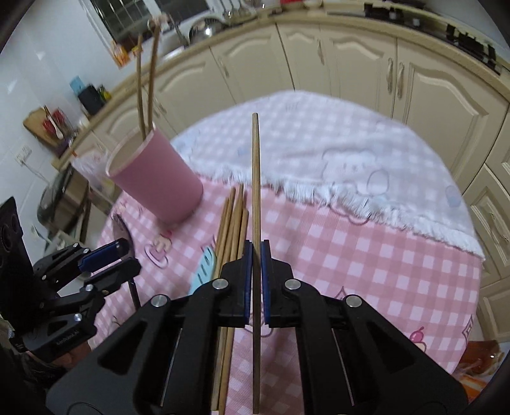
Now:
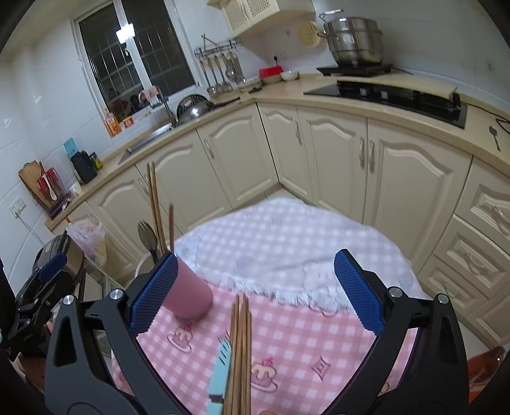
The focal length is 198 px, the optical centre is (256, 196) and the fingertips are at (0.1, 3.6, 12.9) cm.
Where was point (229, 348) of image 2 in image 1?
[212, 260]
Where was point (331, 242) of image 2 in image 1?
[360, 133]
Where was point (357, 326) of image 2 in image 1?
[395, 245]
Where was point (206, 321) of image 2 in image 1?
[190, 225]
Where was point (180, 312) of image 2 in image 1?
[163, 213]
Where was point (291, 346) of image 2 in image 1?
[301, 264]
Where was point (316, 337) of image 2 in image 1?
[338, 255]
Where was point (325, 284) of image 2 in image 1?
[353, 179]
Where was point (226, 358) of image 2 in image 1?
[207, 276]
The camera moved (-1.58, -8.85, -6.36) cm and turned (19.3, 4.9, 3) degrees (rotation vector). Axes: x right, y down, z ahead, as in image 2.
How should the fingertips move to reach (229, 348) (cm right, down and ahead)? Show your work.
Match in image 1: (212, 260)
Lens distortion: too large to triangulate
Depth by eye ~ 21.6 cm
Right of the camera ~ -3.9 cm
Down from the camera ~ 21.5 cm
From the fingertips = (right, down, depth) - fingertips = (-3.9, 21.5, 21.6) - (0.1, 3.6, 12.9) = (-4.0, 17.9, 8.7) cm
If I closed now, would that point be between the fingertips? no
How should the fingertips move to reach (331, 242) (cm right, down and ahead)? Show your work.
Match in image 1: (360, 133)
Lens distortion: too large to triangulate
Depth by eye ~ 31.5 cm
Right of the camera ~ 12.9 cm
Down from the camera ~ 7.9 cm
From the fingertips = (right, down, depth) - fingertips = (12.9, 7.9, 31.5) - (0.1, 3.6, 12.9) = (12.8, 4.3, 18.6) cm
If I closed now, would that point be between the fingertips? no
